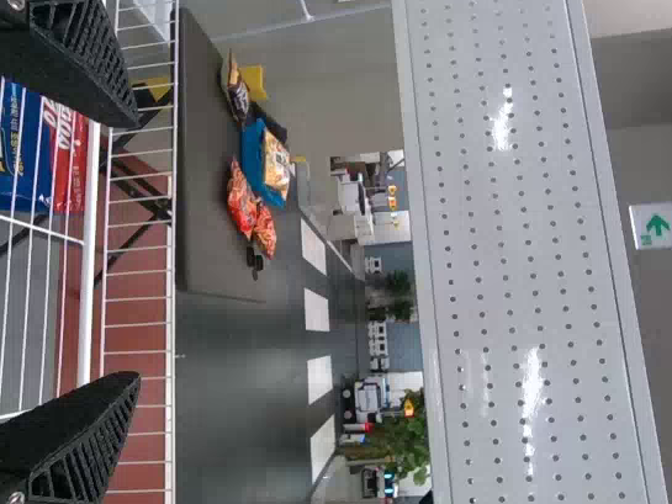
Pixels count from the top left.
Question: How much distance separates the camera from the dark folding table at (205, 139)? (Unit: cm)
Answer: Approximately 133.8 cm

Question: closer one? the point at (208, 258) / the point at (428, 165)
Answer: The point at (428, 165)

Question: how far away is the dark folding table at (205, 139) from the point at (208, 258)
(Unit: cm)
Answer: Approximately 33.1 cm

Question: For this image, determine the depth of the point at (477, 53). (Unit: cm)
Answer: Approximately 48.6 cm

